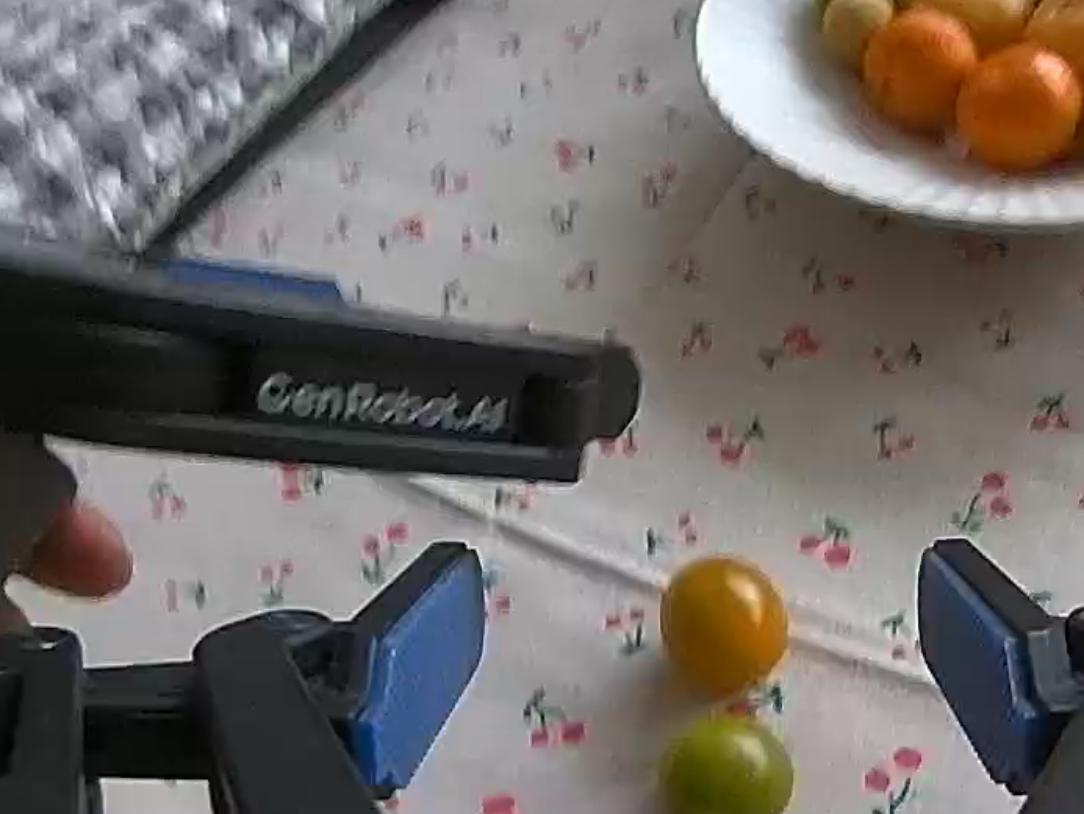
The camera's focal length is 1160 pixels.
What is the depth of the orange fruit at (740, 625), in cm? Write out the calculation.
True span ≈ 2.9 cm
Opposite edges: (660, 633), (788, 621)
Apparent span = sqrt((788 - 660)^2 + (633 - 621)^2) = 129 px
Distance = focal length * true span / apparent span = 1160 * 2.9 / 129 = 26.1 cm
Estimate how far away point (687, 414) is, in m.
0.322
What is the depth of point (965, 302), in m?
0.332
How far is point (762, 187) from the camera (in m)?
0.383
